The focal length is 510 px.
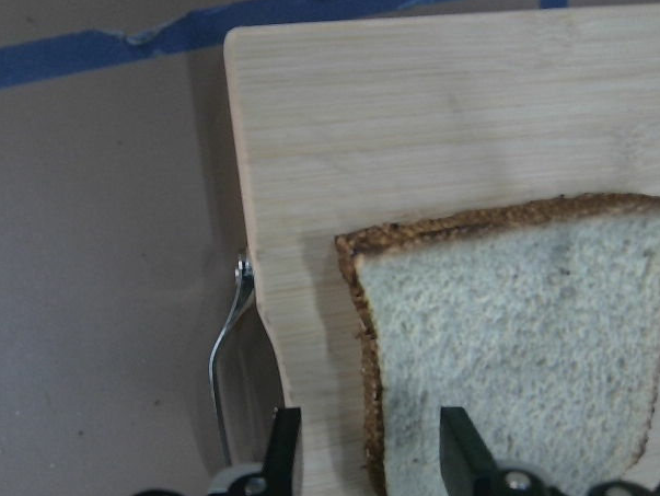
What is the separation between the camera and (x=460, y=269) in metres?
0.15

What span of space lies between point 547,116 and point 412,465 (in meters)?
0.12

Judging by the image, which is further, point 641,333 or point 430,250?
point 641,333

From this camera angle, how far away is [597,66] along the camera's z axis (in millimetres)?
153

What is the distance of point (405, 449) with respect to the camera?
15.7cm

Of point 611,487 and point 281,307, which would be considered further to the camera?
point 281,307

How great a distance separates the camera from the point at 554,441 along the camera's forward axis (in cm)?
17.1

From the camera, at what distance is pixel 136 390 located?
6.60 inches

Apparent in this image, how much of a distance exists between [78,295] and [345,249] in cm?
8.3

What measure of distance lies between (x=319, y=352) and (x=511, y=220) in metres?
0.07

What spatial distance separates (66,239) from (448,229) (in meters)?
0.11

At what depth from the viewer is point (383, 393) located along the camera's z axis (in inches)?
5.91

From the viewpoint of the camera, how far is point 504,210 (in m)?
0.15

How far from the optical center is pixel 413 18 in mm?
140

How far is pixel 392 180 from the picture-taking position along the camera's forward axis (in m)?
0.15

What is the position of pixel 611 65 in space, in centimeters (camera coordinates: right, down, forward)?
(8.5, -5.5, 15.4)

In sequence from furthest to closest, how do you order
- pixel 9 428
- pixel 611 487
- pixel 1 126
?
pixel 9 428 → pixel 1 126 → pixel 611 487

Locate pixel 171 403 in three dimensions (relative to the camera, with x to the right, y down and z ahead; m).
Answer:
(-0.053, 0.052, 0.171)

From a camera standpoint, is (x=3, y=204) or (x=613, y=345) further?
(x=613, y=345)

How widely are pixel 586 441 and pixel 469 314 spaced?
0.07 meters

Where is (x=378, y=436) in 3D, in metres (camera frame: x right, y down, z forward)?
(0.015, 0.057, 0.154)

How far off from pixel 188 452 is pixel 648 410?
0.530 feet

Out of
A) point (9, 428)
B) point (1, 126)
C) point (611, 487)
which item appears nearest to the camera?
point (611, 487)
